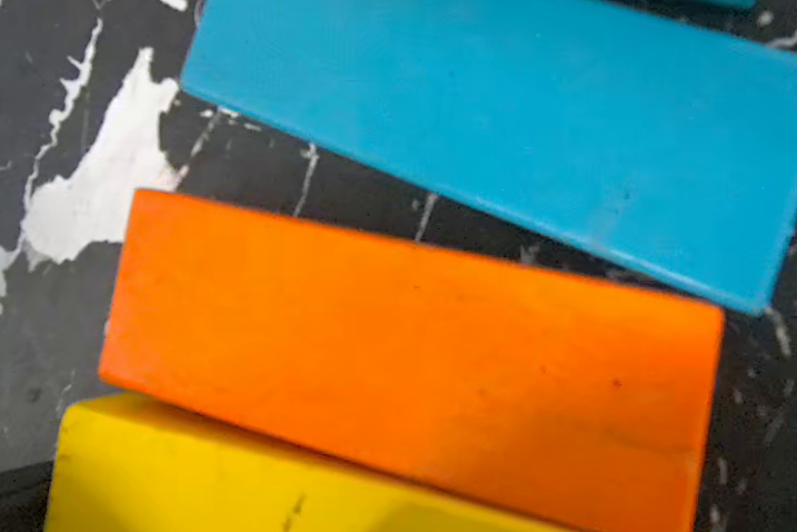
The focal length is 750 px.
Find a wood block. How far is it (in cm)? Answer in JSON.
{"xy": [203, 528], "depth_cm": 9.0}
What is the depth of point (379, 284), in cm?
9.0
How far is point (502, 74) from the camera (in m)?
0.097
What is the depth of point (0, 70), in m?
0.144
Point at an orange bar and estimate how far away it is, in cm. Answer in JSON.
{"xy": [507, 383], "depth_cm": 8.6}
